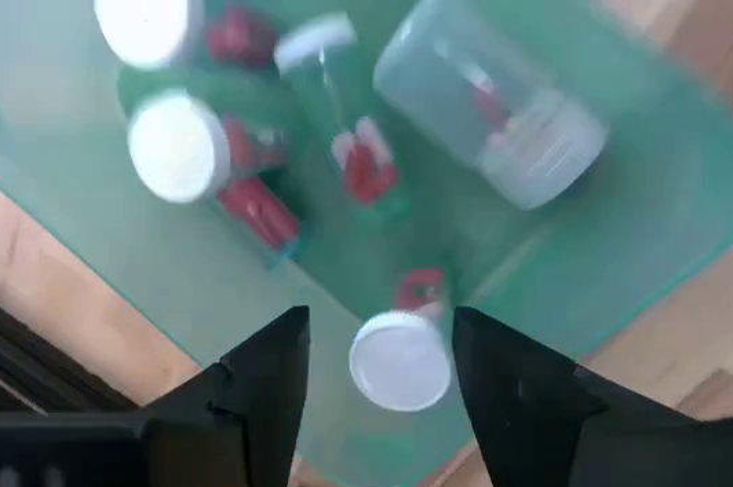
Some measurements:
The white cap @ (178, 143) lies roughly 85 millimetres from the fingertips.
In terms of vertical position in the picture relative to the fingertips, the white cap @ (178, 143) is further up.
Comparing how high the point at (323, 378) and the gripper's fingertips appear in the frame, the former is lower.
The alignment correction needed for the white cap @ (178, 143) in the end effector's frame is 62 millimetres to the left and 40 millimetres up.
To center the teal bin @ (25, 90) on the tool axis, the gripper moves 162 millimetres to the left and 56 millimetres up.
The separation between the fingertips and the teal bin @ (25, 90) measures 211 millimetres.
